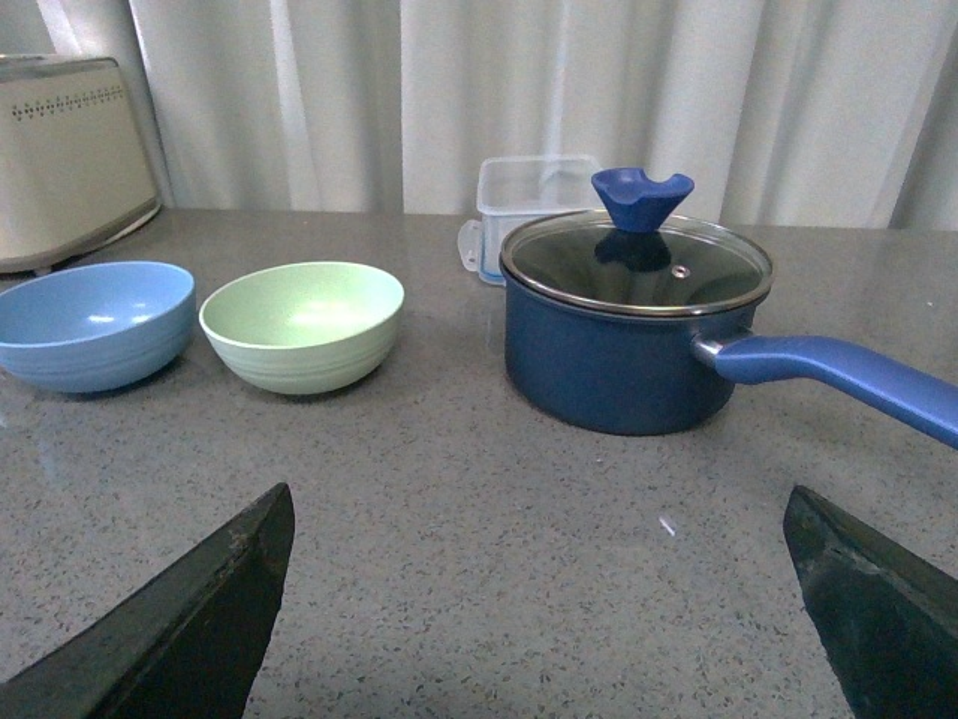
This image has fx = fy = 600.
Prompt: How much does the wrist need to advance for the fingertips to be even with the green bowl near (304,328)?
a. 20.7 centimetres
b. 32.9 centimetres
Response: b. 32.9 centimetres

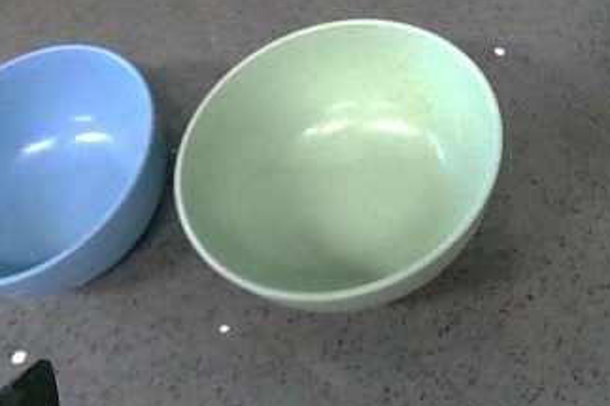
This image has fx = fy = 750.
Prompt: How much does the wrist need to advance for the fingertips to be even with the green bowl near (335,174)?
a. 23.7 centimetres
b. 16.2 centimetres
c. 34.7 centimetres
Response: a. 23.7 centimetres

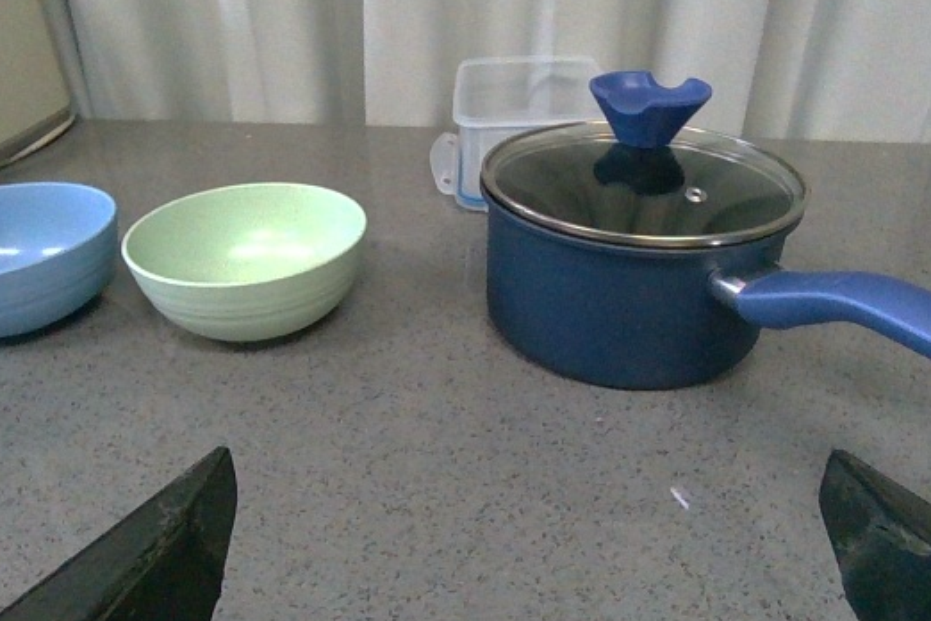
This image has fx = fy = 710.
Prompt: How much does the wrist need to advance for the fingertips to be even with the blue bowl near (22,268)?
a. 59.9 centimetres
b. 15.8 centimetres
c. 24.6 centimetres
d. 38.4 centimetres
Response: c. 24.6 centimetres

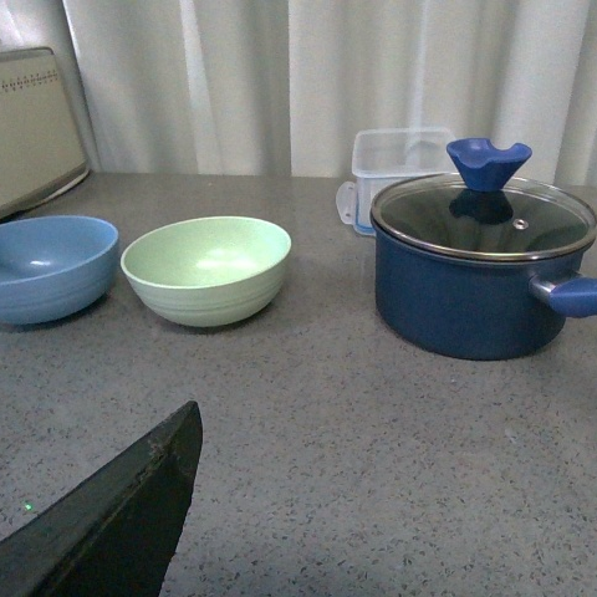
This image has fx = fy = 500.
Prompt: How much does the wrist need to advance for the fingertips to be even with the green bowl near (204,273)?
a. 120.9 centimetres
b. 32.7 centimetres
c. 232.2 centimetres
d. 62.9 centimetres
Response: b. 32.7 centimetres

